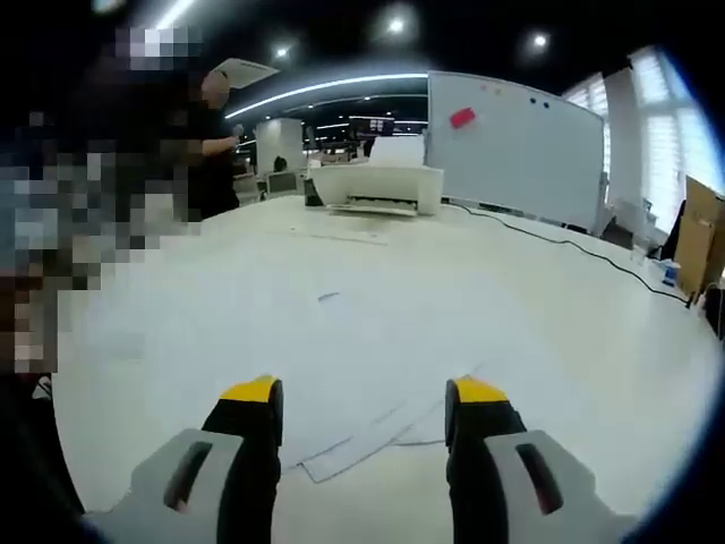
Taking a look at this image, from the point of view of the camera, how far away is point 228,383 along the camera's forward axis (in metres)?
0.152

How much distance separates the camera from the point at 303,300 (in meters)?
0.266

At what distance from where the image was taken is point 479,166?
0.834 meters

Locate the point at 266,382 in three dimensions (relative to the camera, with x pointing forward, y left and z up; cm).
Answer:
(9.4, 4.4, -4.9)

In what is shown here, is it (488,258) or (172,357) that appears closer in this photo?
(172,357)

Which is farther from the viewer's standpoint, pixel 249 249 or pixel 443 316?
pixel 249 249

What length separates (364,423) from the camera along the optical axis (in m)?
0.132

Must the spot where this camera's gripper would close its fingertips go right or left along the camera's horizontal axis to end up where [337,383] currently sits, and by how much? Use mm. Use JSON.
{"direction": "left", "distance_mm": 31}

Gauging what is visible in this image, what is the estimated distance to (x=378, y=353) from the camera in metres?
0.192

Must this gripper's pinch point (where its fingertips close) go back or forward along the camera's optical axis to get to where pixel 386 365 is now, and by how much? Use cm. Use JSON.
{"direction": "forward", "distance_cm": 5.1}

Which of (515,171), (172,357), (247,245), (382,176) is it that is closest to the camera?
(172,357)

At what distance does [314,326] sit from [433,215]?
0.584 metres

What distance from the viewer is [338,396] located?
0.152 metres

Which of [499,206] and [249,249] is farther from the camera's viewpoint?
[499,206]

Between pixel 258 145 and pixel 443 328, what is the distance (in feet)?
18.940

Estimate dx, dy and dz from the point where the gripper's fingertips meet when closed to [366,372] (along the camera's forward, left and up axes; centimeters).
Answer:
(4.5, 0.9, -1.9)

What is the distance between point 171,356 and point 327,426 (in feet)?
0.552

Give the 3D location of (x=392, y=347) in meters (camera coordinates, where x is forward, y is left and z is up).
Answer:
(0.198, -0.025, -0.062)

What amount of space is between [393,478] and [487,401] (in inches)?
2.88

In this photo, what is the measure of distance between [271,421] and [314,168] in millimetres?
779

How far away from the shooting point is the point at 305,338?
0.208 meters

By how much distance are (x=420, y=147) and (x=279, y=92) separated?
415.6cm

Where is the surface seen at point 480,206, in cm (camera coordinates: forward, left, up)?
(90.7, -50.4, 29.4)

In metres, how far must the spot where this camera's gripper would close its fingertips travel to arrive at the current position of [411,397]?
0.044

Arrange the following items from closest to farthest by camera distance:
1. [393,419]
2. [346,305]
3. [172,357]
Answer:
[393,419] < [172,357] < [346,305]

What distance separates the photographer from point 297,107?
4.371 m

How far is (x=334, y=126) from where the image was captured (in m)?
4.724
